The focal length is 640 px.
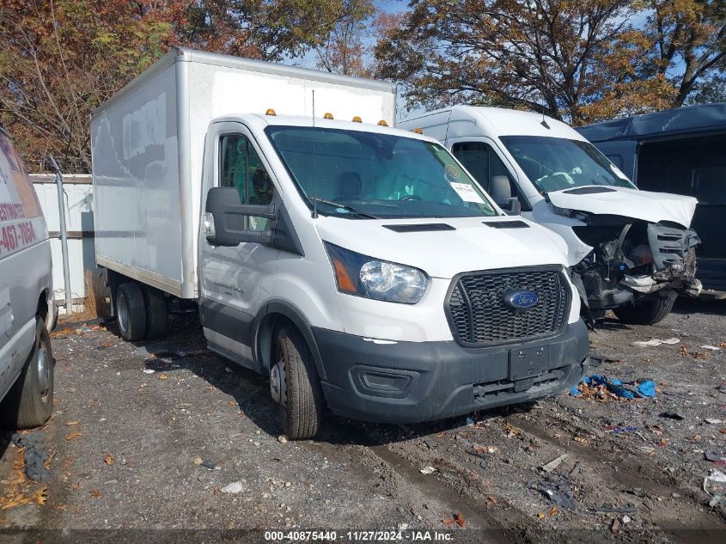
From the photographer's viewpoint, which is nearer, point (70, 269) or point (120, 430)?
point (120, 430)

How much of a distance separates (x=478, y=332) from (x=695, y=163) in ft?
30.5

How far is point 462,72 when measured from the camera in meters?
19.6

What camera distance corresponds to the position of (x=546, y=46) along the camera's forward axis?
60.0ft

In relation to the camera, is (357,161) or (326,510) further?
(357,161)

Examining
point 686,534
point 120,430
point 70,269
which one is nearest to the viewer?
point 686,534

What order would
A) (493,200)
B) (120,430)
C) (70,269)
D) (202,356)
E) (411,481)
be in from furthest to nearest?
(70,269)
(202,356)
(493,200)
(120,430)
(411,481)

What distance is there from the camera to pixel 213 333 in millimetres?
5688

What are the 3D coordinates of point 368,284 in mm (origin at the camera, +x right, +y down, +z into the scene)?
(32, 80, 3953)

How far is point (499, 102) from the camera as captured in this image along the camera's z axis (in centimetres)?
1956

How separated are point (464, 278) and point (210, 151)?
2.78 m

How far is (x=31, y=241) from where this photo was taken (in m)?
4.86

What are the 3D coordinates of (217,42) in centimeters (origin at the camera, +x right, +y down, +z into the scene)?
(-438, -692, 1922)

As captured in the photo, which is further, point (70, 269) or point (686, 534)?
point (70, 269)

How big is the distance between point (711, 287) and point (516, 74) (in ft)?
38.3

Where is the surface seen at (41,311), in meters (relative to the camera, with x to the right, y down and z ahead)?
(-2.70, 0.33, 5.36)

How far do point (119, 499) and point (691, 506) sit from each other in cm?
340

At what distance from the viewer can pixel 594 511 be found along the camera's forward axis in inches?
144

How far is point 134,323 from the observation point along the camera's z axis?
7.90 m

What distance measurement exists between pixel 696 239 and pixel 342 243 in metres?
5.11

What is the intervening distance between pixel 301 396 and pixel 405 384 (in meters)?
0.84

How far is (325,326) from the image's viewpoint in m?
4.11

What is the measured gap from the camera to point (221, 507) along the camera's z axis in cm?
375
